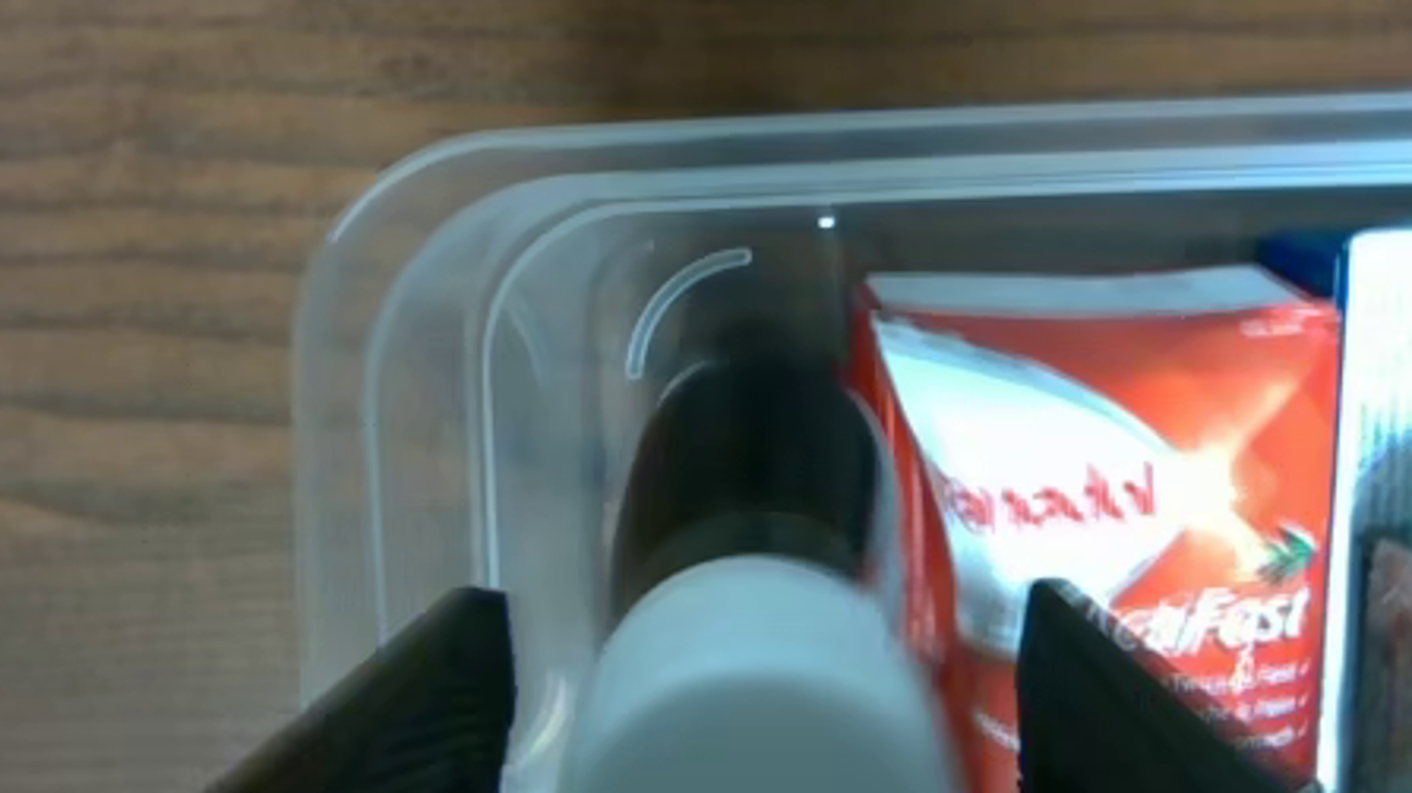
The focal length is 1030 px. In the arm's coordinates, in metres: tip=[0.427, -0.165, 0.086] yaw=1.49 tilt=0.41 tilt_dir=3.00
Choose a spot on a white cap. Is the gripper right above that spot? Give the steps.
White cap: pixel (753, 725)
Where the gripper would land: (727, 635)
Gap right in the picture ≈ 0.002 m
Gap up in the picture ≈ 0.005 m, after correcting for the viewing angle (in raw pixels, the point is below the landing spot)
Picture right, in the arm's axes = (cos(yaw), sin(yaw)) = (cos(1.49), sin(1.49)) = (0.081, 0.997)
Picture up, in the arm's axes = (-sin(yaw), cos(yaw)) = (-0.997, 0.081)
Move = gap right · picture right + gap up · picture up = 0.002 · (0.081, 0.997) + 0.005 · (-0.997, 0.081) = (-0.005, 0.002) m
Goal = tip + move = (0.427, -0.165) + (-0.005, 0.002) = (0.422, -0.163) m
Length of the move = √((-0.005)² + 0.002²) = 0.005 m
Lined up (within 0.02 m)? 0.005 < 0.02, so yes
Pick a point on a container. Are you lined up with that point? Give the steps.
Container: pixel (544, 260)
Where the gripper would land: (727, 635)
Gap right in the picture ≈ -0.032 m
Gap up in the picture ≈ 0.032 m
Picture right, in the arm's axes = (cos(yaw), sin(yaw)) = (cos(1.49), sin(1.49)) = (0.081, 0.997)
Picture up, in the arm's axes = (-sin(yaw), cos(yaw)) = (-0.997, 0.081)
Move = gap right · picture right + gap up · picture up = -0.032 · (0.081, 0.997) + 0.032 · (-0.997, 0.081) = (-0.034, -0.029) m
Goal = tip + move = (0.427, -0.165) + (-0.034, -0.029) = (0.393, -0.194) m
Length of the move = √((-0.034)² + (-0.029)²) = 0.045 m
Lined up (within 0.02 m)? 0.045 ≥ 0.02, so no
